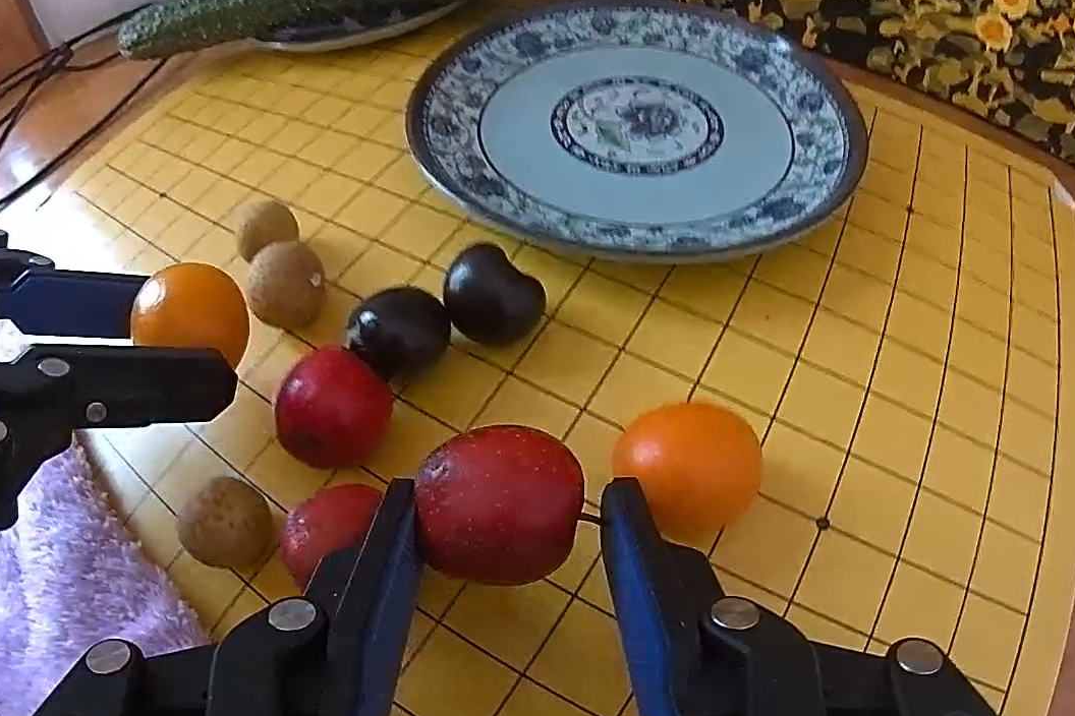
(1) If you cut out the dark fruit at column 491, row 297 and the orange fruit at column 694, row 458 and pasted them in a row reversing their left-to-right order, which would be leftmost, the dark fruit at column 491, row 297 or the orange fruit at column 694, row 458?
Solution: The orange fruit
(2) Suppose the orange fruit at column 694, row 458 leans over sideways onto the dark fruit at column 491, row 297. Which side of the orange fruit at column 694, row 458 should be propped, left or right, camera's view?
Solution: Left
